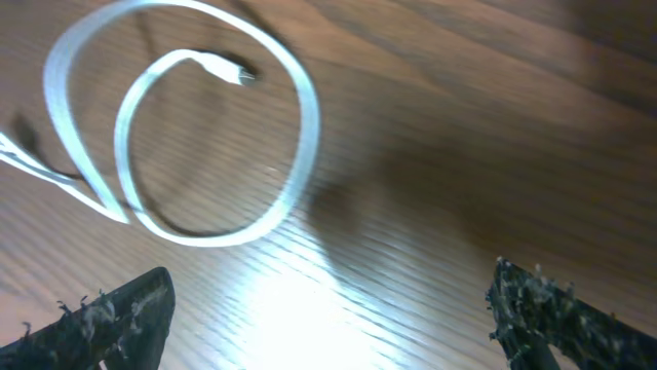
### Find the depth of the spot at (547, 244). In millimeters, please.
114 mm

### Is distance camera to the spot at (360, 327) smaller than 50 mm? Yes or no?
no

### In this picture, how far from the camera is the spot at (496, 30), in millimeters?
118 mm

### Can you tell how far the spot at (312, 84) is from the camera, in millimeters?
139 mm

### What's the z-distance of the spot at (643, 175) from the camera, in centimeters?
10.6 cm

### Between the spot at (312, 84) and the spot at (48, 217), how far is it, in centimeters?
17.2 cm

